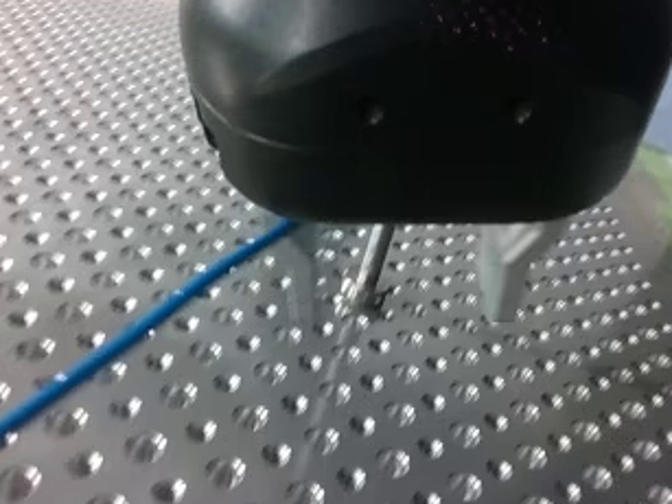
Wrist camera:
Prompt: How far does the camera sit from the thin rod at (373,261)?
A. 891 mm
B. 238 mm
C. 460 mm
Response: B.

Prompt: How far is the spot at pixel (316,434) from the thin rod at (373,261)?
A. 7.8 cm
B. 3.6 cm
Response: A.

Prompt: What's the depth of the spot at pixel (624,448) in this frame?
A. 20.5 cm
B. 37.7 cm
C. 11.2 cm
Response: A.

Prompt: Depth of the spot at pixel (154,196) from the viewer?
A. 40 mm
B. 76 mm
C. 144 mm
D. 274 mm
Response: D.

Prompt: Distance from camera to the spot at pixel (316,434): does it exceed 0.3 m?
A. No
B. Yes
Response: A.

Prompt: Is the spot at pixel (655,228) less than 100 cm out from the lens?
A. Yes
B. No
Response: A.

